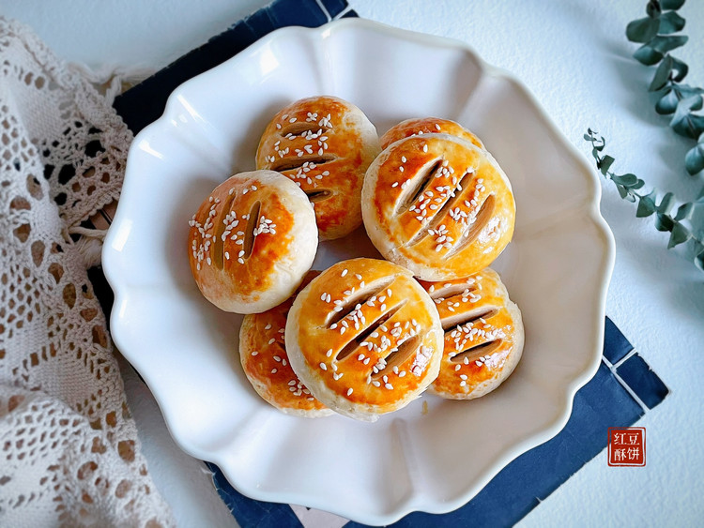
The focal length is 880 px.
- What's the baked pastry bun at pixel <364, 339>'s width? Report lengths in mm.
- 60 mm
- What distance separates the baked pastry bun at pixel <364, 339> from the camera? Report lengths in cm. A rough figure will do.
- 34 cm
